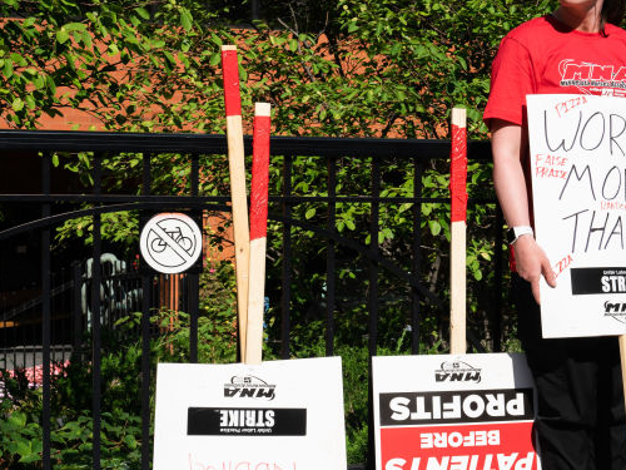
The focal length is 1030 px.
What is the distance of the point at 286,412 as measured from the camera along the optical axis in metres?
3.27

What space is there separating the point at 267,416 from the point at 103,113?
3.29 metres

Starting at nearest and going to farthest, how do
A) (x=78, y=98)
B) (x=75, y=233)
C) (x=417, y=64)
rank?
(x=78, y=98)
(x=417, y=64)
(x=75, y=233)

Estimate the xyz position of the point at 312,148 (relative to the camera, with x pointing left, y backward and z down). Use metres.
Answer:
(0.00, -3.61, -0.30)

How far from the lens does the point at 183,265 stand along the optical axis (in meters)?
3.42

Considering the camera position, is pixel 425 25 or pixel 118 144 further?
pixel 425 25

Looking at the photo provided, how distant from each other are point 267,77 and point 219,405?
4.64 meters

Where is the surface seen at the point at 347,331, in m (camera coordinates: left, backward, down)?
(-0.29, -8.45, 0.79)

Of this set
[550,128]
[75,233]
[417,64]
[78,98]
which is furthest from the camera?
[75,233]

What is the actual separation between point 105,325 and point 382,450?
6.88 metres

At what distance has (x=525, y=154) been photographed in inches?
134

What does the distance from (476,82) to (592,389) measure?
127 inches

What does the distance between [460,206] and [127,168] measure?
4.34m

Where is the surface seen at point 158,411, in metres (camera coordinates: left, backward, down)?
(0.49, -3.26, 0.56)

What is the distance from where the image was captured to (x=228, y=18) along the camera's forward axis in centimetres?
917

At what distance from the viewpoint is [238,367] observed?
10.8ft

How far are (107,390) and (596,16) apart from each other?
12.0 feet

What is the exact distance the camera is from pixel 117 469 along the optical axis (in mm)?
4271

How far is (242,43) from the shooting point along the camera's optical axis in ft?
25.4

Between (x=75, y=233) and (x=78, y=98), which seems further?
(x=75, y=233)

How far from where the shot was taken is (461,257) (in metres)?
3.41

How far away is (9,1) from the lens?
4.56m

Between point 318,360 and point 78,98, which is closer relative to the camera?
point 318,360
